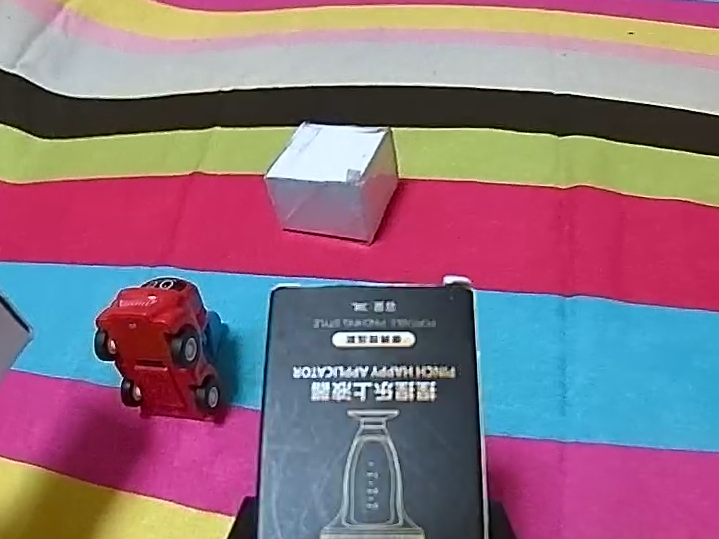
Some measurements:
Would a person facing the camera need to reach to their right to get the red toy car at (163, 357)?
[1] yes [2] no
[1]

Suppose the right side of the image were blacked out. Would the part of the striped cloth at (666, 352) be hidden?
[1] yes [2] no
[1]

